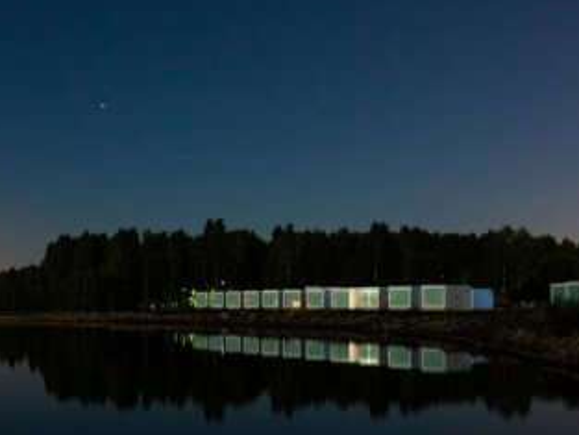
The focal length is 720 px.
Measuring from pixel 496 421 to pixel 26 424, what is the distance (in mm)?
16572

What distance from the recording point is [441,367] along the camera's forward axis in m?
41.9

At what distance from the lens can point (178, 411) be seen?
27190mm

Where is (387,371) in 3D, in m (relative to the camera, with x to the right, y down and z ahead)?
(5.54, 8.73, 40.19)

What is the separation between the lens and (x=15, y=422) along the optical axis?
25646mm

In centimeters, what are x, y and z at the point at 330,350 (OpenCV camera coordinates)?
(326, 1076, 5710)

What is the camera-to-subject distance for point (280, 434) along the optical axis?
22.5 metres

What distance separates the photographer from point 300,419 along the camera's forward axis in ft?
82.8

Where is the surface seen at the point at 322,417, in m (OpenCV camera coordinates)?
(1.20, 7.25, 25.49)

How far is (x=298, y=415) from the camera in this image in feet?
85.5

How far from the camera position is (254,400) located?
29.5m

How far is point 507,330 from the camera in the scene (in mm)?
54830

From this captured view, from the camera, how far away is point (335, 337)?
74.2 meters
